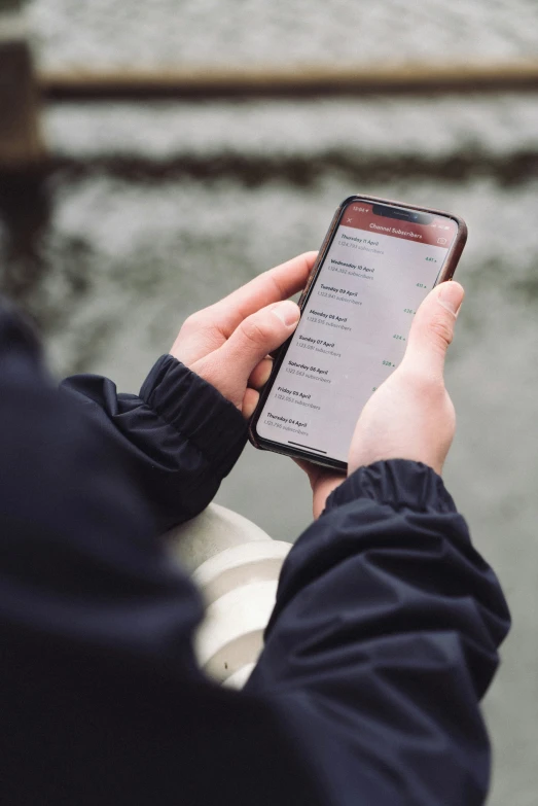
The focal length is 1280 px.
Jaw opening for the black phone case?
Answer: approximately 6.7cm
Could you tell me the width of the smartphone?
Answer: approximately 5.8cm
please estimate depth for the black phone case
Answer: approximately 65.4cm
